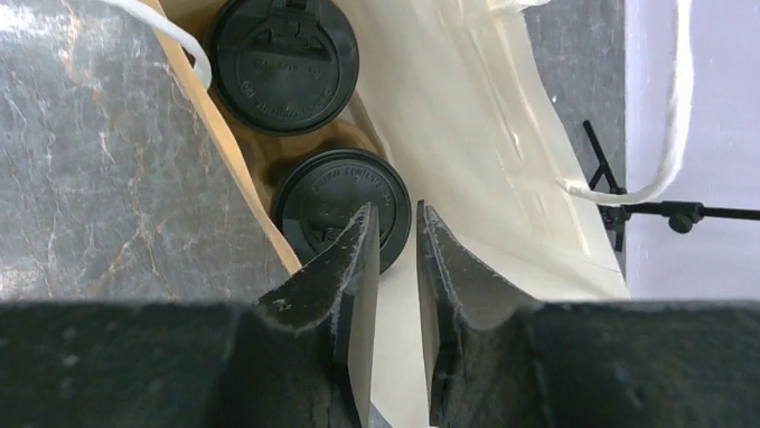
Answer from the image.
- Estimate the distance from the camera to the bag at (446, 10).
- 275 mm
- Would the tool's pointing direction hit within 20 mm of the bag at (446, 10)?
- no
